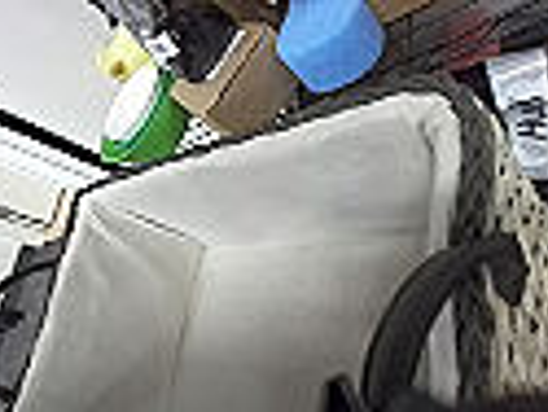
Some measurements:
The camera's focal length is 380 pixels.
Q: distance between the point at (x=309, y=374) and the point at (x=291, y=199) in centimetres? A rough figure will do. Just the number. 14
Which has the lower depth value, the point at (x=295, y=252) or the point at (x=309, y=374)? point at (x=309, y=374)
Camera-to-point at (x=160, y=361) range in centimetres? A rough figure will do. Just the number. 39
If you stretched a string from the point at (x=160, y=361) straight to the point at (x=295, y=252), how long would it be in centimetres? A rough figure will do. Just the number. 18
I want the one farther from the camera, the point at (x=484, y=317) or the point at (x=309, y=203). point at (x=309, y=203)
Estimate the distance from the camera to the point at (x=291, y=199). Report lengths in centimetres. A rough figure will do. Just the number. 30
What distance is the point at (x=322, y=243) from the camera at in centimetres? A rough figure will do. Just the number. 34
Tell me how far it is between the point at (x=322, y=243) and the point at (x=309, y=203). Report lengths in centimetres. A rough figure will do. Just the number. 6
